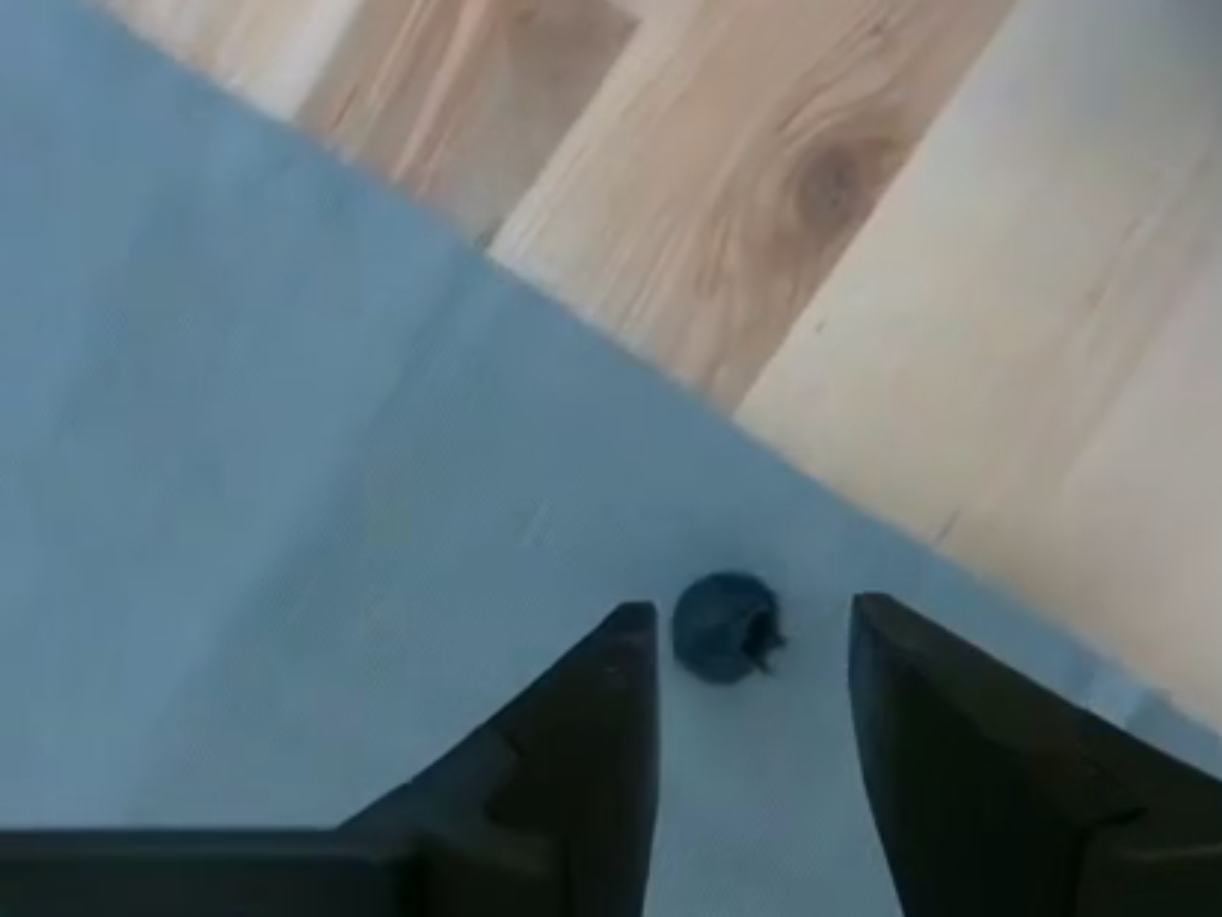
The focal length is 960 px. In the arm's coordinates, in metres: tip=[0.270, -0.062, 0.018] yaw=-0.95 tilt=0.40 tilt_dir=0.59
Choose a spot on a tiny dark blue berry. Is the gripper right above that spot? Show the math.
Tiny dark blue berry: pixel (731, 633)
Spot straight below the gripper: (729, 616)
Error right in the picture ≈ 0.001 m
Error up in the picture ≈ -0.002 m
Picture right, in the arm's axes = (cos(yaw), sin(yaw)) = (cos(-0.95), sin(-0.95)) = (0.582, -0.813)
Picture up, in the arm's axes = (-sin(yaw), cos(yaw)) = (0.813, 0.582)
Move = error right × picture right + error up × picture up = 0.001 × (0.582, -0.813) + (-0.002) × (0.813, 0.582) = (-0.001, -0.002) m
Target = tip + move = (0.270, -0.062) + (-0.001, -0.002) = (0.269, -0.064) m
Length of the move = √((-0.001)² + (-0.002)²) = 0.002 m
Lined up (within 0.02 m)? 0.002 < 0.02, so yes
